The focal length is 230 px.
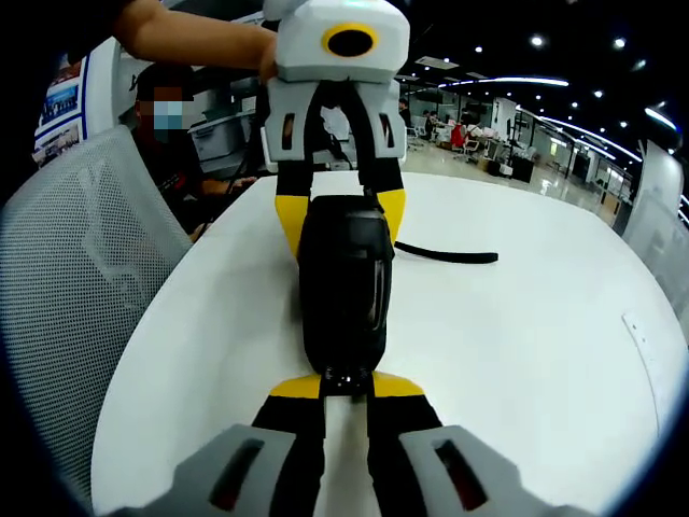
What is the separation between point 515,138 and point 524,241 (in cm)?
554.8

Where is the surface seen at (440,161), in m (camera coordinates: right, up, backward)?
(1.727, 1.974, -3.711)

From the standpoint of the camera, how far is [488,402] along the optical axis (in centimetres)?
10.5

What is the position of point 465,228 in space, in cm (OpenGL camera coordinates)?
(15.4, 4.9, -27.1)

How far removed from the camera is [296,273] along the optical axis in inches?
8.01

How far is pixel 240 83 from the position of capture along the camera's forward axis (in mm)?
1690

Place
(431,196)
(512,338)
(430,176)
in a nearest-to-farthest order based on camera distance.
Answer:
(512,338)
(431,196)
(430,176)

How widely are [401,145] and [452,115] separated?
20.459 feet

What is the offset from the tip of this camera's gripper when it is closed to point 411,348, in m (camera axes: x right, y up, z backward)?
(0.038, 0.007, -0.017)

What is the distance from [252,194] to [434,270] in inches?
13.17

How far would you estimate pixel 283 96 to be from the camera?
110mm

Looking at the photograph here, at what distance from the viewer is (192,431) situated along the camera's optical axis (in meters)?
0.086

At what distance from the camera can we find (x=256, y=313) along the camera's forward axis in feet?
0.543

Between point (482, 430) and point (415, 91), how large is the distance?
21.026 ft

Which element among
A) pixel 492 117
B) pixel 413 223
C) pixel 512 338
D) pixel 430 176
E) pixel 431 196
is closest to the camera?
pixel 512 338

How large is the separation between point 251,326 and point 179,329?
0.069 metres

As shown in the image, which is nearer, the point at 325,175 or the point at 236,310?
the point at 236,310

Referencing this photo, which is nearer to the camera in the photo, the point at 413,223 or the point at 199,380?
the point at 199,380

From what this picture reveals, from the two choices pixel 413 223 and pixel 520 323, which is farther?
pixel 413 223

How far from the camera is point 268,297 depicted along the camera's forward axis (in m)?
0.179

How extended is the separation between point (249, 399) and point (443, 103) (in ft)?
21.127

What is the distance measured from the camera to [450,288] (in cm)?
18.7

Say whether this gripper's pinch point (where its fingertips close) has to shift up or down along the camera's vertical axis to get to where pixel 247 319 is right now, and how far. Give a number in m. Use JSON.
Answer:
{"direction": "up", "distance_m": 0.021}

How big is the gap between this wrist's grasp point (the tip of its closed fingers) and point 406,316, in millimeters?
60

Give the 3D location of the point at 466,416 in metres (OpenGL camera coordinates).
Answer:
(0.070, -0.089, -0.101)

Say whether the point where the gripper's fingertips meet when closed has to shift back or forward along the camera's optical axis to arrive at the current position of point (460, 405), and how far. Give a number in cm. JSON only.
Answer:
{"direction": "back", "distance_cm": 1.8}

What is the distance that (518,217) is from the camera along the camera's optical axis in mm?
318
